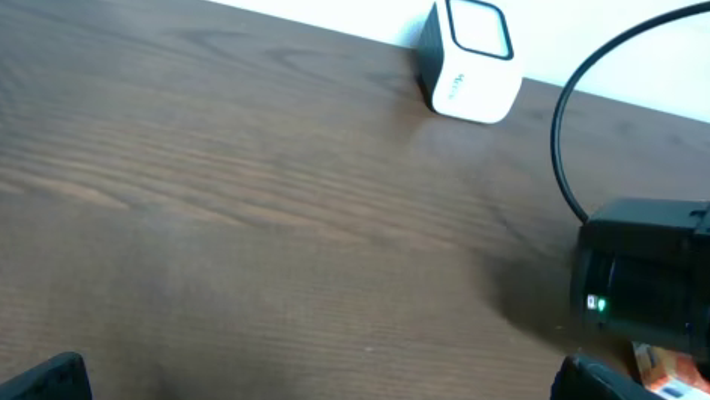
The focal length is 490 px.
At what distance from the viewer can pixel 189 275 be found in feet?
0.902

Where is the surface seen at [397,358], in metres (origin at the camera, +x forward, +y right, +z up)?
(0.280, 0.023, -0.090)

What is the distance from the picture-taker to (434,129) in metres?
0.494

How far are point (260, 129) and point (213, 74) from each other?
85 mm

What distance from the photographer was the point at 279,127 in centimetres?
41.1

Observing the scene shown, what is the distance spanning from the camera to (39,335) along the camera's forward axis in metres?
0.222

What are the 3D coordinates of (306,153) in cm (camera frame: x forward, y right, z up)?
(39.8, -4.0, 3.8)

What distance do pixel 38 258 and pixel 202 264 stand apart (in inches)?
3.45

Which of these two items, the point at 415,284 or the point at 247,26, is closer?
the point at 415,284

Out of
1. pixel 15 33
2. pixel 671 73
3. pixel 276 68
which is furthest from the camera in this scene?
pixel 671 73

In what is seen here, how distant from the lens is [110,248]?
10.64 inches

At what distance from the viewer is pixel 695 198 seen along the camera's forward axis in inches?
22.00

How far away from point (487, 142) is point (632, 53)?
306 mm

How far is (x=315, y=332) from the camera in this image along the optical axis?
0.275m

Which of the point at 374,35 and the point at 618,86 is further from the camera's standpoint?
the point at 618,86

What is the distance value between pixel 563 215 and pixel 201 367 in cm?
34.2

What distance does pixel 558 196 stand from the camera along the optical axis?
18.50 inches

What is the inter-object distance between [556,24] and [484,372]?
49.2 cm

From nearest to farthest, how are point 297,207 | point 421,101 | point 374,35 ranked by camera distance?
point 297,207 → point 421,101 → point 374,35

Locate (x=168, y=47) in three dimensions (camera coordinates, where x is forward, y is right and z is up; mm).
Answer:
(453, -178, 144)

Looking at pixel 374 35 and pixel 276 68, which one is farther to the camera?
pixel 374 35

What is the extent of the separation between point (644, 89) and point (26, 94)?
2.416 ft

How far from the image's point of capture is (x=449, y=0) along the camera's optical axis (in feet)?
1.736
